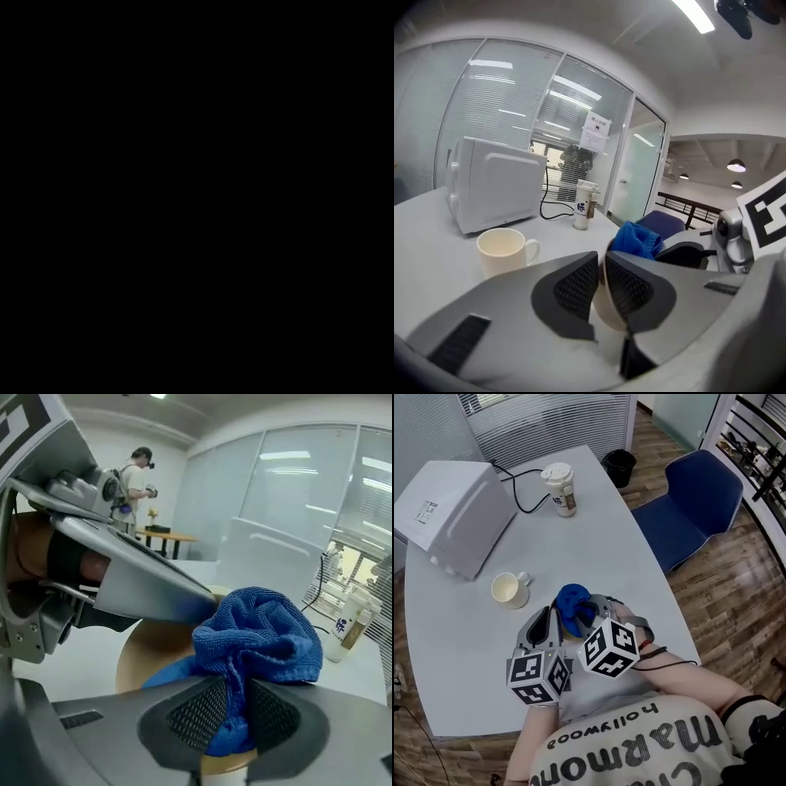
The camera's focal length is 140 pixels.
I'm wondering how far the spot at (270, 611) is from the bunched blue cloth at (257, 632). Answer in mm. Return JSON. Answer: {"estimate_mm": 18}
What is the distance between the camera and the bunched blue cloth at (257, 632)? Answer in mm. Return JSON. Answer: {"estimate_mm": 88}
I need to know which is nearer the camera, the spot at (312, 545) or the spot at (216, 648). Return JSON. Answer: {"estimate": "spot at (216, 648)"}
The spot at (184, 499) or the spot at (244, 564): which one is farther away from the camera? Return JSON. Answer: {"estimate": "spot at (184, 499)"}
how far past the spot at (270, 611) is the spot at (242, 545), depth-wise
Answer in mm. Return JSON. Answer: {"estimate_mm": 295}
